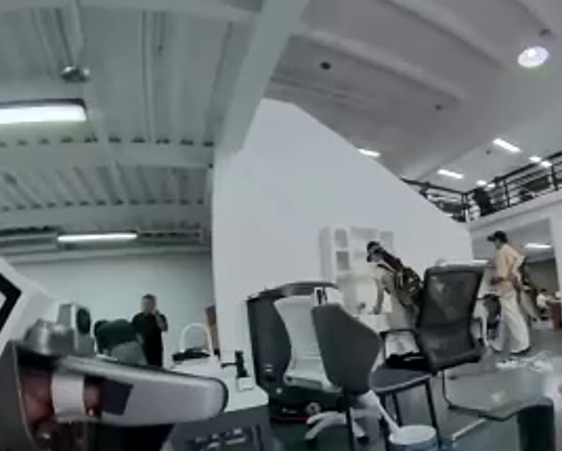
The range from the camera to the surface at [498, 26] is 464.4 cm.
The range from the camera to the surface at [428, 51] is 562.2 cm.
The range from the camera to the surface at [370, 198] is 428.8 cm.
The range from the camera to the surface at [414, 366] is 152.8 cm.
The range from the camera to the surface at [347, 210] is 410.8 cm.
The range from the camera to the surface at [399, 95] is 681.6 cm.
